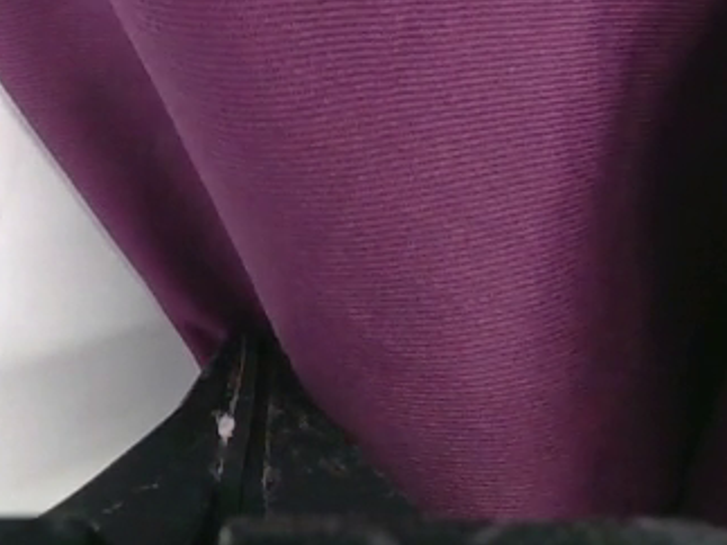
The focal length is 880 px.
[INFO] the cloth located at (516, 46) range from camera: 0.127 m.
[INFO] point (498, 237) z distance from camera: 0.132 m.
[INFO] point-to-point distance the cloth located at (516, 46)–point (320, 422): 0.061 m.
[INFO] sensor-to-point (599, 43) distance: 0.135 m.
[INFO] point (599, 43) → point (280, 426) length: 0.077 m.
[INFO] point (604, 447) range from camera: 0.158 m.
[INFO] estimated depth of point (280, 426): 0.102 m.
